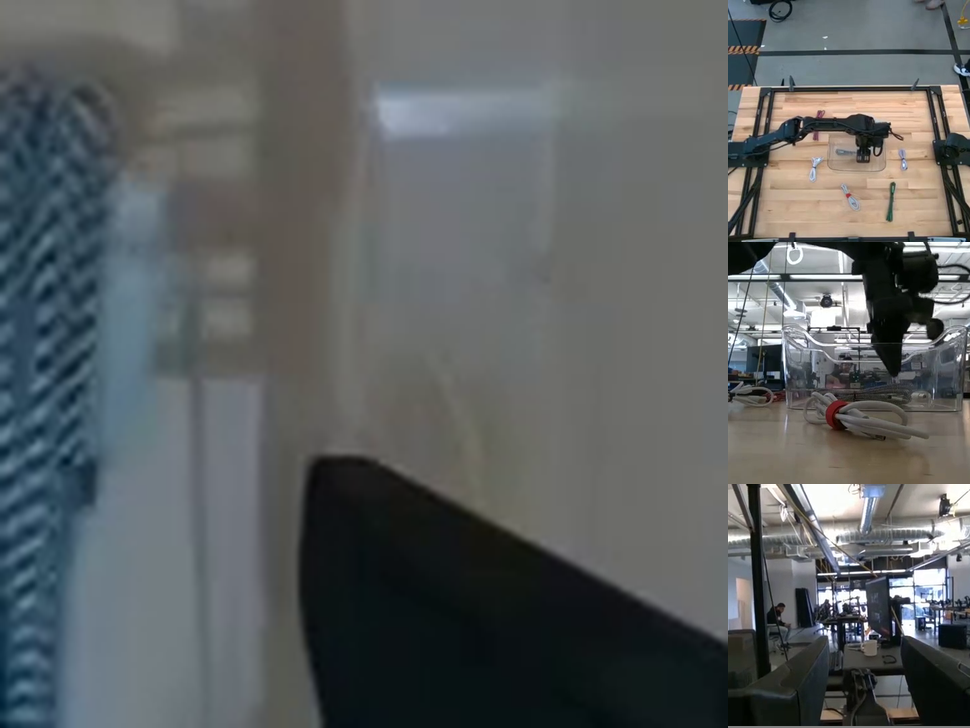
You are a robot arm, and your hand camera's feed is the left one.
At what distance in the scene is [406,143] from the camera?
16.6 centimetres

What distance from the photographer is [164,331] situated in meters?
0.162

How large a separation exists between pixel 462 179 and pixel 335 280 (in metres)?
0.016

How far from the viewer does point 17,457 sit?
0.140m

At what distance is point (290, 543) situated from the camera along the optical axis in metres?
0.173

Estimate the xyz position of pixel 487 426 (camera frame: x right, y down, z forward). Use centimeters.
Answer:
(1.1, 0.6, 17.7)

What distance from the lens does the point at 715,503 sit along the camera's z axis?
0.189 m

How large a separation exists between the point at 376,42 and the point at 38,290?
0.148ft

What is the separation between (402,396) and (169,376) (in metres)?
0.024

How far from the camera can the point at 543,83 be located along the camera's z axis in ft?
0.558

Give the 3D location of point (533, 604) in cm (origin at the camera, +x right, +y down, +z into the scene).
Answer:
(0.8, 1.2, 8.8)

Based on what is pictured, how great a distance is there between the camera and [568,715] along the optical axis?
0.261 ft

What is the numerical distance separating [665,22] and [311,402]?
0.167 feet

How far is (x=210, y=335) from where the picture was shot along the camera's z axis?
6.45 inches

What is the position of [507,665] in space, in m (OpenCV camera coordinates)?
(0.006, 0.014, 0.084)

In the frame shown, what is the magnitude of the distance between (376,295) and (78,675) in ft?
0.160

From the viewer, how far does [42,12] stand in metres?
0.150
